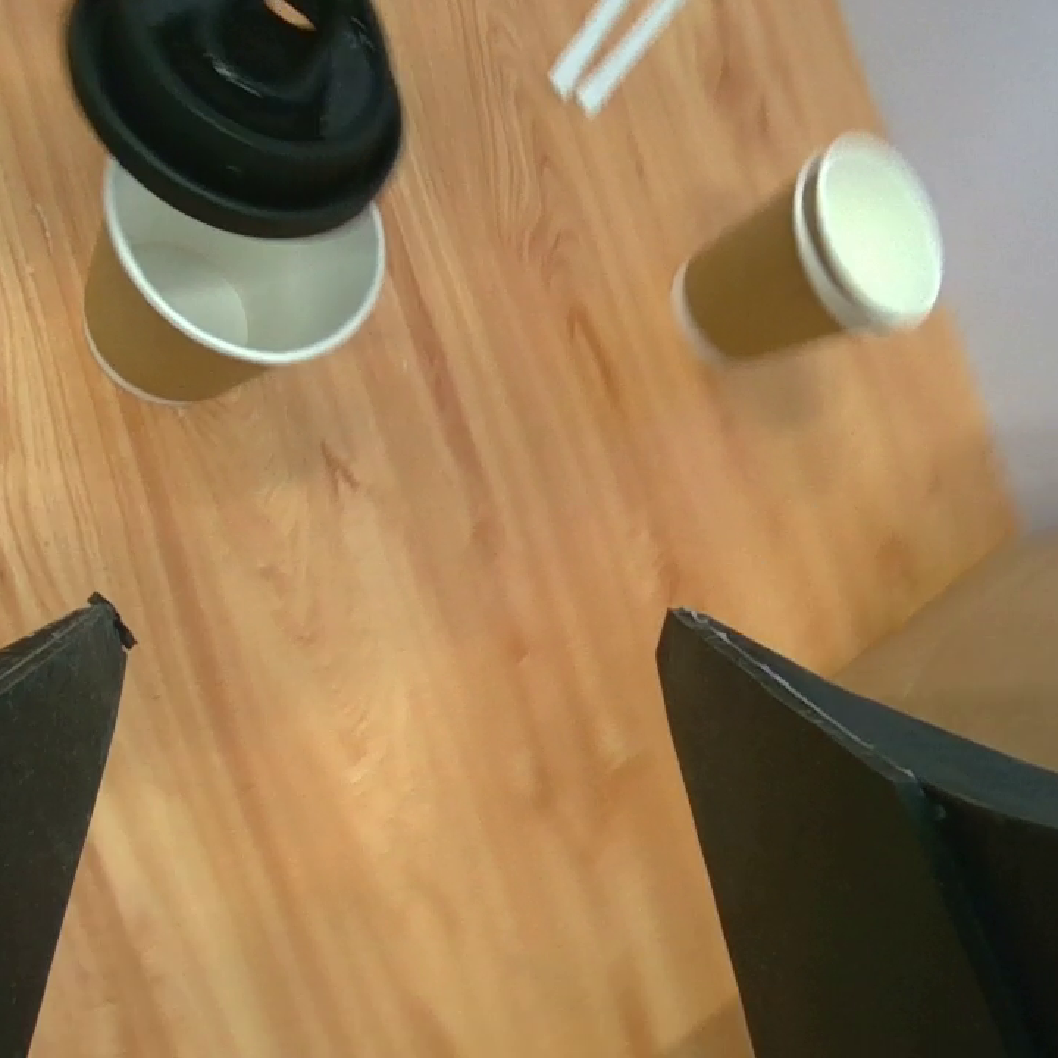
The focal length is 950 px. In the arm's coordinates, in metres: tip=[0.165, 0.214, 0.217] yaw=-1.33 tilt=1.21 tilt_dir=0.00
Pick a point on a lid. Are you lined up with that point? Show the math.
Lid: pixel (229, 88)
Spot straight below the gripper: (71, 709)
Offset right in the image ≈ -0.013 m (measured parallel to the ground, though from here the point appears right of the landing spot)
Offset up in the image ≈ 0.131 m
Image right, in the arm's axes = (cos(yaw), sin(yaw)) = (cos(-1.33), sin(-1.33)) = (0.238, -0.971)
Image up, in the arm's axes = (-sin(yaw), cos(yaw)) = (0.971, 0.238)
Move = offset right · image right + offset up · image up = -0.013 · (0.238, -0.971) + 0.131 · (0.971, 0.238) = (0.124, 0.044) m
Goal = tip + move = (0.165, 0.214) + (0.124, 0.044) = (0.289, 0.258) m
Distance to move = √(0.124² + 0.044²) = 0.132 m
Lined up (within 0.02 m)? 0.132 ≥ 0.02, so no
